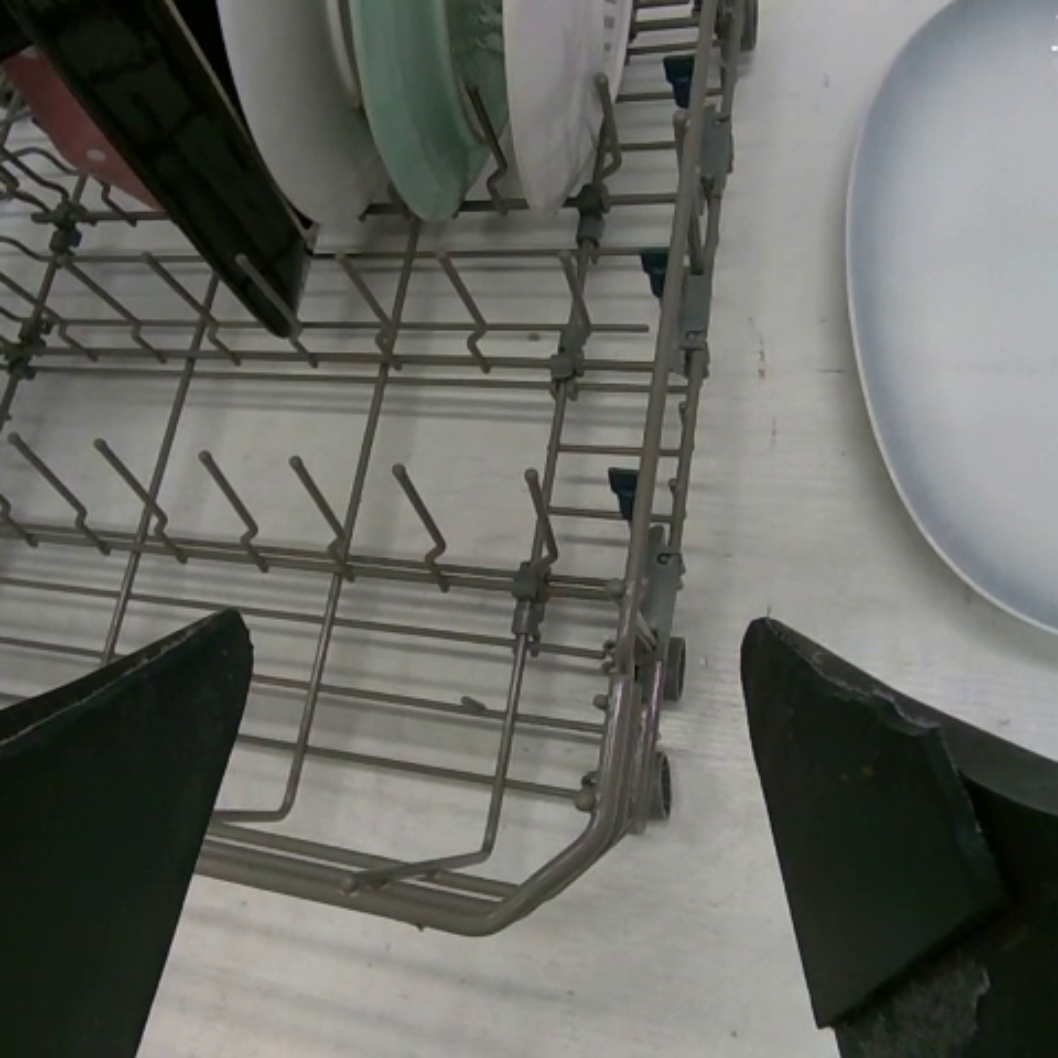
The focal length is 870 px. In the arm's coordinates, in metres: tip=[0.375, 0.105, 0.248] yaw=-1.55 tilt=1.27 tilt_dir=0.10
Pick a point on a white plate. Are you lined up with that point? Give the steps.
White plate: pixel (1041, 203)
Where the gripper would land if lowered vertically: (587, 719)
Gap right in the image ≈ 0.187 m
Gap up in the image ≈ 0.243 m
Image right, in the arm's axes = (cos(yaw), sin(yaw)) = (cos(-1.55), sin(-1.55)) = (0.021, -1.000)
Image up, in the arm's axes = (-sin(yaw), cos(yaw)) = (1.000, 0.021)
Move = gap right · image right + gap up · image up = 0.187 · (0.021, -1.000) + 0.243 · (1.000, 0.021) = (0.247, -0.182) m
Goal = tip + move = (0.375, 0.105) + (0.247, -0.182) = (0.622, -0.077) m
Distance to move = √(0.247² + (-0.182)²) = 0.307 m
Lined up (within 0.02 m)? 0.307 ≥ 0.02, so no
